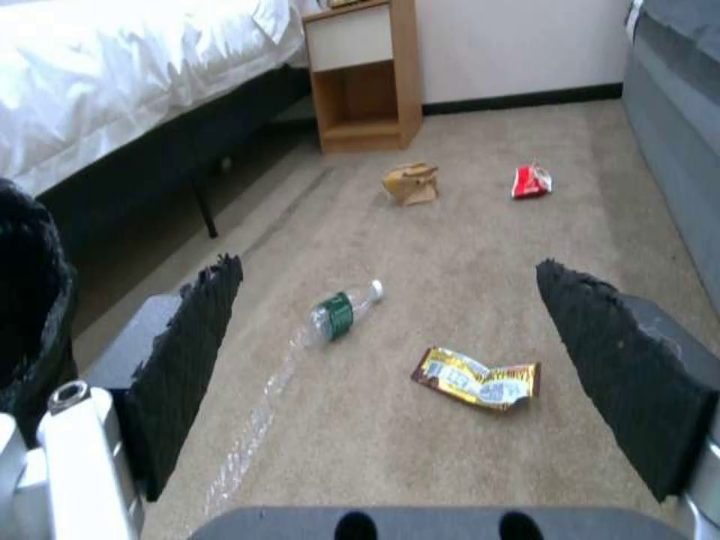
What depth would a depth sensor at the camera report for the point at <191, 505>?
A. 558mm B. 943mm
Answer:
A
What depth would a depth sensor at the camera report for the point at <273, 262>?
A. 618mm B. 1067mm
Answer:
B
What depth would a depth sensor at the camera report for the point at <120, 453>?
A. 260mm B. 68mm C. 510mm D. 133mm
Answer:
B
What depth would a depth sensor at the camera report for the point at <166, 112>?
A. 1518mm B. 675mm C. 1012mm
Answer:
C
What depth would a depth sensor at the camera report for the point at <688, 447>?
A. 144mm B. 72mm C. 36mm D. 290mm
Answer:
B
